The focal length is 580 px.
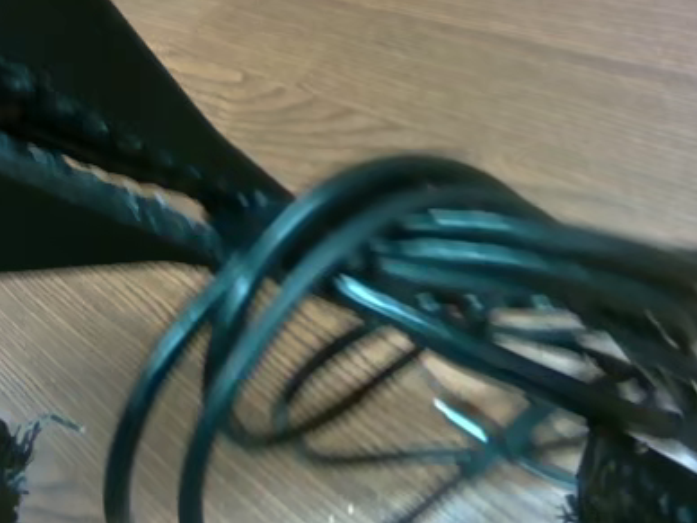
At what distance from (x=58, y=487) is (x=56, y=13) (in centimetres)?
32.6

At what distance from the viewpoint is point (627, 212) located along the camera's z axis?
12.22 inches

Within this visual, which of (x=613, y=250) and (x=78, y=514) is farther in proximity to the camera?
(x=78, y=514)

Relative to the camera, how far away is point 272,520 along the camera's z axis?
28.6 centimetres

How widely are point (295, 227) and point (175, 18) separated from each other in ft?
1.536

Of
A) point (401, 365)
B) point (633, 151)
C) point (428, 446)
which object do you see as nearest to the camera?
point (428, 446)

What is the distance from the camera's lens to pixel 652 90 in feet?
1.109

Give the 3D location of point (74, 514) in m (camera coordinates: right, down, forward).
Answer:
(-0.151, 0.139, 0.313)

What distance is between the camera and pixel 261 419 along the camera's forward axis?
310 mm

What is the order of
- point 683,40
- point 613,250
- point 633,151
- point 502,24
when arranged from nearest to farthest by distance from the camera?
point 613,250 < point 633,151 < point 683,40 < point 502,24

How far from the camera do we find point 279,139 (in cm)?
39.6

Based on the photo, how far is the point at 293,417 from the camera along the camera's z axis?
30.7 cm

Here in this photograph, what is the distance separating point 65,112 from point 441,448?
0.812 feet

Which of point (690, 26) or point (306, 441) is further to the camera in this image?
point (690, 26)

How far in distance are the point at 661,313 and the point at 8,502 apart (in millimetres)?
110

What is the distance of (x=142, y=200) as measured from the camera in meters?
0.089

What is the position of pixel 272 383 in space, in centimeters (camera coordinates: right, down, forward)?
(-4.2, 6.6, 31.8)

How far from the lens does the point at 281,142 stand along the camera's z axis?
1.291 ft

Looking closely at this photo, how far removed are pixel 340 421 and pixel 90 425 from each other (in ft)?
0.498

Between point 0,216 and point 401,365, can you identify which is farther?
point 401,365

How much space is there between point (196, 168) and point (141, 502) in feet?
0.889

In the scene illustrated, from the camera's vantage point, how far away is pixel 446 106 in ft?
1.217

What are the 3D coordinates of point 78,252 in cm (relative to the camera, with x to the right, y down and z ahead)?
(-3.9, -0.1, 8.0)
